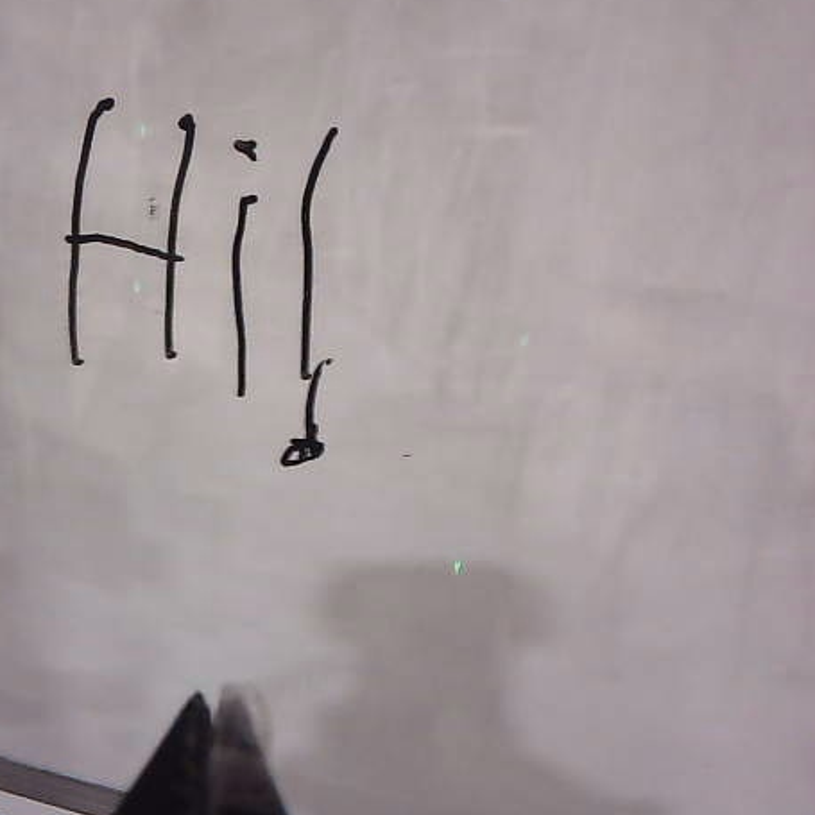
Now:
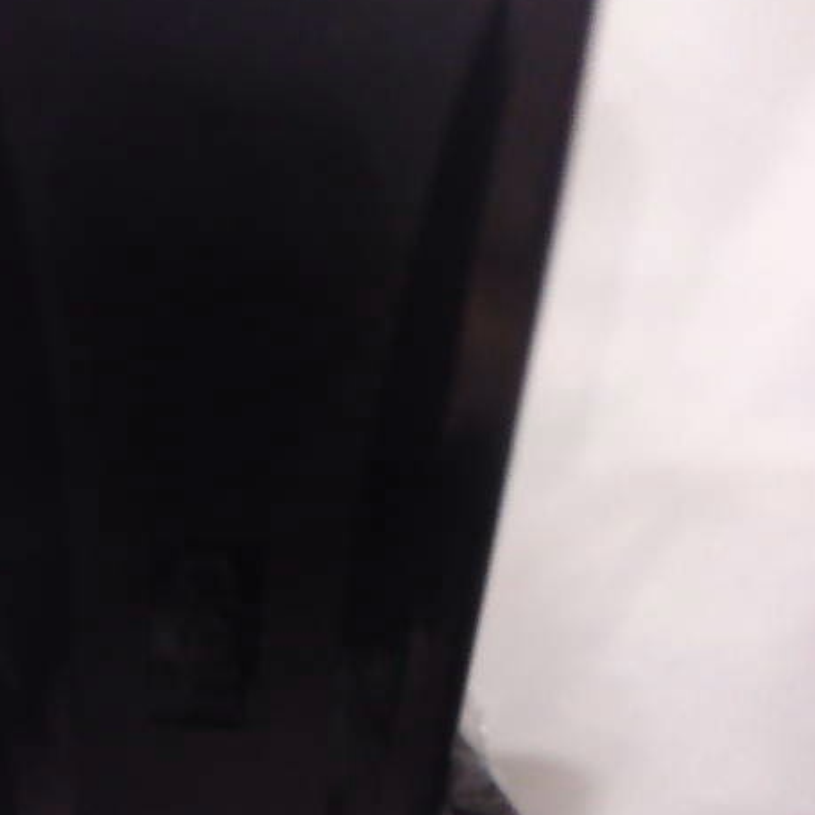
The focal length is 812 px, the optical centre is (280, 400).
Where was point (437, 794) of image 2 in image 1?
on the gripper
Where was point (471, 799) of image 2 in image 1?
on the gripper
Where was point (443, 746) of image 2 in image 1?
on the gripper
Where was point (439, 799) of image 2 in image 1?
on the gripper
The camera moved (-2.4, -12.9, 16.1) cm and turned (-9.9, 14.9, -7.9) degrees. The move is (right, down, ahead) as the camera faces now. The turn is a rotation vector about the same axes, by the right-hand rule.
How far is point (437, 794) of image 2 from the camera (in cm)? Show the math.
Same point in image 1: it moves with the camera, so can't triangulate
Depth by eye ≈ 8.7 cm
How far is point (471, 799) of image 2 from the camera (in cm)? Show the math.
Same point in image 1: it moves with the camera, so can't triangulate
Depth by eye ≈ 8.3 cm
